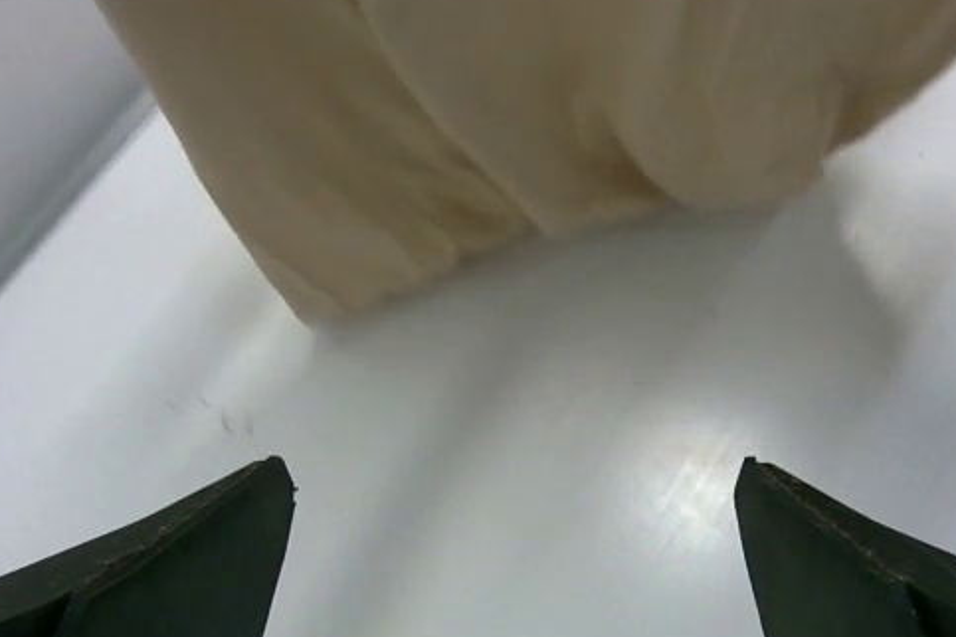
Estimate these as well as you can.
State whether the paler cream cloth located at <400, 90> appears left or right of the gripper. left
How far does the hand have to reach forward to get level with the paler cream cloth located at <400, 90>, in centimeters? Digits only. 24.4
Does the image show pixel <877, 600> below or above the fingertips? below
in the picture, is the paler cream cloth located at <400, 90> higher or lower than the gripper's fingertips higher
